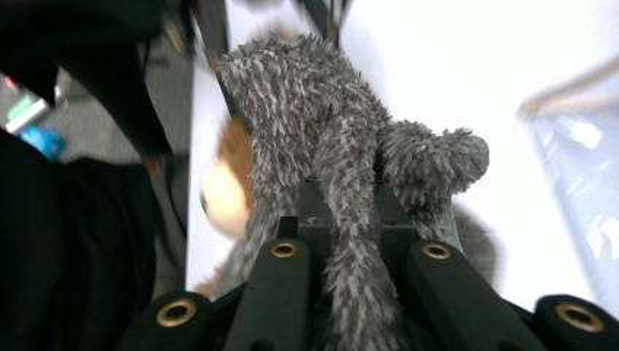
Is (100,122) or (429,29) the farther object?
(100,122)

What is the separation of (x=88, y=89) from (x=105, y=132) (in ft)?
2.798

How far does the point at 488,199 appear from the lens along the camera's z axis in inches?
9.91

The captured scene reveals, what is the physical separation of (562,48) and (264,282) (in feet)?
1.256

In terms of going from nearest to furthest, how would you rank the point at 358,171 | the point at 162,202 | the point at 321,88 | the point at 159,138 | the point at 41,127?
the point at 358,171, the point at 321,88, the point at 162,202, the point at 159,138, the point at 41,127

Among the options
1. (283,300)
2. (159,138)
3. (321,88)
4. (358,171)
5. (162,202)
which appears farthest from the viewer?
(159,138)

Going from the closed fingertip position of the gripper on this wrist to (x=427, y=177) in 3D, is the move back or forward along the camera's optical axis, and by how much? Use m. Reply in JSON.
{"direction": "back", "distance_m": 0.021}

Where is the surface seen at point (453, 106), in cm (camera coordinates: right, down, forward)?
(13.3, -6.4, 29.1)

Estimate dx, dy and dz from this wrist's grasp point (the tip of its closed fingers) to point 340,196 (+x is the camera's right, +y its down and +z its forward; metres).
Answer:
(-0.001, -0.001, -0.032)

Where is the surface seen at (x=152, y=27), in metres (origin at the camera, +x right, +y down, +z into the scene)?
(-0.167, -0.158, 0.336)

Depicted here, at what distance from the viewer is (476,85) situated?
29.9 cm

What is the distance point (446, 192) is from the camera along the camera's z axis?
9.3 centimetres

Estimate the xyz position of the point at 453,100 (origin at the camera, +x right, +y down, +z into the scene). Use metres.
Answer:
(0.134, -0.070, 0.294)

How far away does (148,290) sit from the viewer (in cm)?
32.7

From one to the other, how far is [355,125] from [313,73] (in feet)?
0.095

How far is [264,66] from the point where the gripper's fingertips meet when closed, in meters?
0.051

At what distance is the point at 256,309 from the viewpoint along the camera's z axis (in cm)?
5.4

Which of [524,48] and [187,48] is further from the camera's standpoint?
[524,48]

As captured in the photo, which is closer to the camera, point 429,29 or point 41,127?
point 429,29

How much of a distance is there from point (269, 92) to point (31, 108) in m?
1.484

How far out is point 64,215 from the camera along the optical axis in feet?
0.966

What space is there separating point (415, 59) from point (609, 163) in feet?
0.604

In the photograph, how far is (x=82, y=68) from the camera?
0.380m

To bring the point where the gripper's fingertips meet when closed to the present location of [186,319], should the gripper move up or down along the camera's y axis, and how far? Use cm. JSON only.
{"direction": "down", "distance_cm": 1.8}

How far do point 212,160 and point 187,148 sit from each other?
0.883m

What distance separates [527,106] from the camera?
27.4cm

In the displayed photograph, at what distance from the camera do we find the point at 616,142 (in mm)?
263
